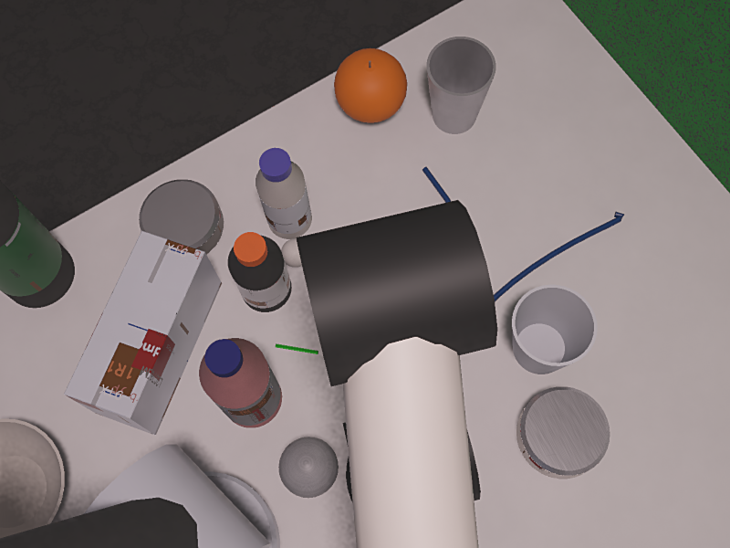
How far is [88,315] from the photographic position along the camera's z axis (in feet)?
3.005

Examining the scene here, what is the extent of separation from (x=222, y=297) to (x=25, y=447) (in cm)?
24.3

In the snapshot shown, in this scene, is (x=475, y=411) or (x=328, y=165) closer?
(x=475, y=411)

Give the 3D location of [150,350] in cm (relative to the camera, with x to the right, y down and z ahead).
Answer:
(-19.8, 7.0, 80.4)

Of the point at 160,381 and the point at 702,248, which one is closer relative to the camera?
the point at 160,381

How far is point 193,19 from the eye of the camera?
1.808 m

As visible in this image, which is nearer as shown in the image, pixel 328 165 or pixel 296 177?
pixel 296 177

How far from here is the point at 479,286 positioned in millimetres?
468

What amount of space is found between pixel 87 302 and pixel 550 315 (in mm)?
482

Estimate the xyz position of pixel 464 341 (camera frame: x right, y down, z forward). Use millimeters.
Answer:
(55, 37, 482)

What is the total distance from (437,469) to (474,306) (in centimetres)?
9.0

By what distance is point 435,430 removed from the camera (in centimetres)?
47.1

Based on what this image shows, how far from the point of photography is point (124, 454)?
866 mm

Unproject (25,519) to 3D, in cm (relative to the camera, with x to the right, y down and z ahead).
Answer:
(-32.9, 23.7, 84.3)

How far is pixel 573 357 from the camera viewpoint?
0.830 m

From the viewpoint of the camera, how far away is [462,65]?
3.088 feet

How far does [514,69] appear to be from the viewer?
3.294 feet

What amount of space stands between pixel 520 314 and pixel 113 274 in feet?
1.410

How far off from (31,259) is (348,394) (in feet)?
1.537

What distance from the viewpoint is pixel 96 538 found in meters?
0.544
